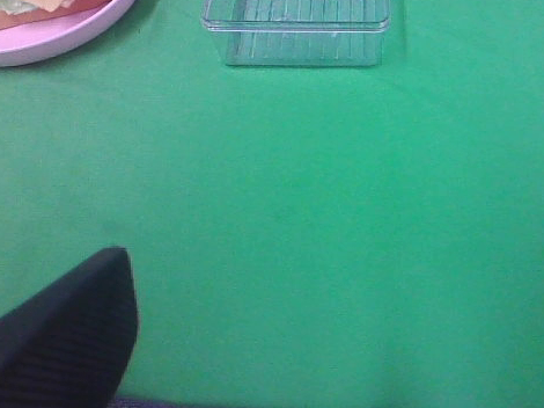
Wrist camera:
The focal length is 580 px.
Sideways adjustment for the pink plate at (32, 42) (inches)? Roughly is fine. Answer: 8 to the left
